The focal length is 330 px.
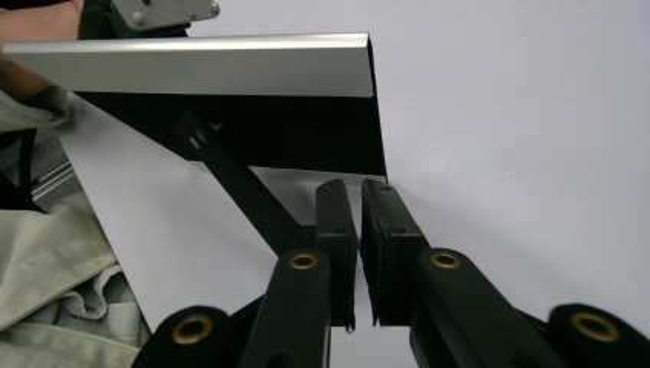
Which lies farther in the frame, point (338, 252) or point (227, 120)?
point (227, 120)

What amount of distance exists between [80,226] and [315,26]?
0.318m

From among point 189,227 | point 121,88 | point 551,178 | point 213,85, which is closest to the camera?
point 213,85

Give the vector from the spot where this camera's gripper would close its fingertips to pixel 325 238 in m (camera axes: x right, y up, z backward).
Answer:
(-0.009, -0.006, 0.035)

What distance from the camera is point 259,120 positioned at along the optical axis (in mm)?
185

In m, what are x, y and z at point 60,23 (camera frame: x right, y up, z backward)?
(-0.195, 0.118, -0.244)

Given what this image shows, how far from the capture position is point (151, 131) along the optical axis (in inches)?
9.18

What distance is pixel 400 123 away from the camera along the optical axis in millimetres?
284

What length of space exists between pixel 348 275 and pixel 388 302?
0.012 metres

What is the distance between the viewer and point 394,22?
1.167 feet

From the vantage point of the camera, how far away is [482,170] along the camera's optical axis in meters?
0.248

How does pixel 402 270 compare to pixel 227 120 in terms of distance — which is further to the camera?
pixel 227 120

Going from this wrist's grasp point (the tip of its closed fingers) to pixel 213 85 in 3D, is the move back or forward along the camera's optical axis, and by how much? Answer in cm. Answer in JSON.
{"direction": "forward", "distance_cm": 3.9}

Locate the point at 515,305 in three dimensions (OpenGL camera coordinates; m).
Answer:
(0.115, -0.073, -0.199)

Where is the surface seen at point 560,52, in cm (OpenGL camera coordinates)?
(20.9, 11.6, -29.3)

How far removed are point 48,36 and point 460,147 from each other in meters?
0.322

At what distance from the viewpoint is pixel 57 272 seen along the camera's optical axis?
26.3cm

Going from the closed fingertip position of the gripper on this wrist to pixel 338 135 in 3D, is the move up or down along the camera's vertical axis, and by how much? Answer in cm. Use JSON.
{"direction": "up", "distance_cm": 3.4}

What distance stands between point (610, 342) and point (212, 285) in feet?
0.768

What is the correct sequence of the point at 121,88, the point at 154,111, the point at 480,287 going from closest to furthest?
the point at 480,287
the point at 121,88
the point at 154,111

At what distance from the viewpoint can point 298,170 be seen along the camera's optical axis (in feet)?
0.915

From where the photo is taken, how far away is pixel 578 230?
214 millimetres

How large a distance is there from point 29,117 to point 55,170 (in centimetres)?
105.6

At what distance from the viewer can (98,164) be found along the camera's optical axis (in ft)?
1.071

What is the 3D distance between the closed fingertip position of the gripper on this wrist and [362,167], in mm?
122

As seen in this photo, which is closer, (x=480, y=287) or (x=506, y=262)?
(x=480, y=287)

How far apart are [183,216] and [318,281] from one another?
24.3 centimetres
